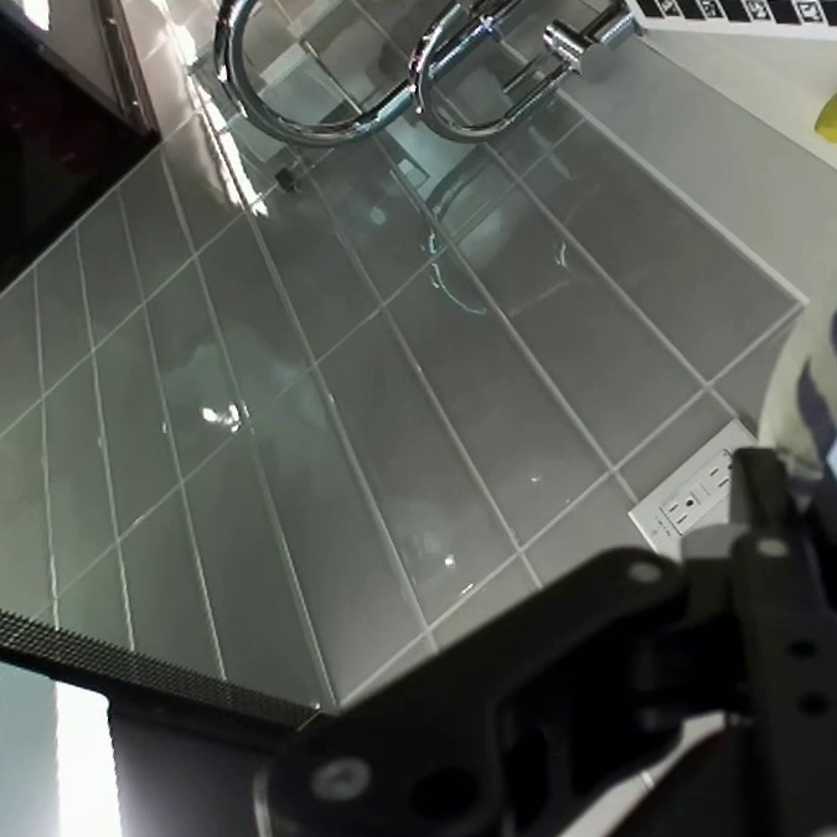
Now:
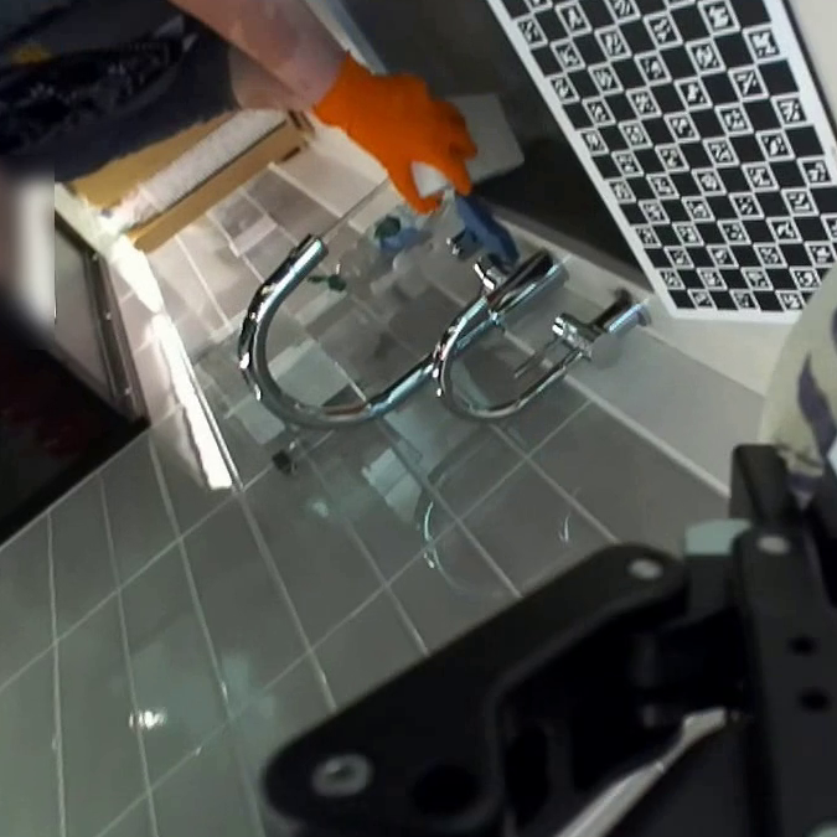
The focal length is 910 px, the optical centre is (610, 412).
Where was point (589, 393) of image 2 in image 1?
[582, 111]
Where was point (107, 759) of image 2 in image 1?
[147, 452]
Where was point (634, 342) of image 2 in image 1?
[629, 54]
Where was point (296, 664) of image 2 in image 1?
[304, 377]
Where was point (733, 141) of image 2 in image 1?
out of view
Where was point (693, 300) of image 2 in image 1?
[661, 8]
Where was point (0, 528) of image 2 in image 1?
[34, 241]
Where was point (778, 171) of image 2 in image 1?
out of view
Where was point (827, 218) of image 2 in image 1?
out of view
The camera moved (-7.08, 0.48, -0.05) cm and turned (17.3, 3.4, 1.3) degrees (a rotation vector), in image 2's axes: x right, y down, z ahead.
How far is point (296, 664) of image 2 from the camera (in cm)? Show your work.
In image 1: (304, 377)
Lens distortion: small
Corrected for the turn = (304, 377) rotated by (-17.3, -3.4, -1.3) degrees = (232, 668)
Disparity in x = 232 - 296 = -64 px
Pixels from centre = 232 - 610 = -378 px
Depth = (focal length × move right - pixels from centre × move ahead) / disparity = (910 × (-7.08) - (-378) × (-0.05)) / (-64) = (-6442.8 - 18.9) / (-64) = -6461.7 / (-64) = 101.0 cm
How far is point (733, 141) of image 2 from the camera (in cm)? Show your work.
In image 1: out of view, so can't triangulate
Estimated depth ≈ 53.7 cm
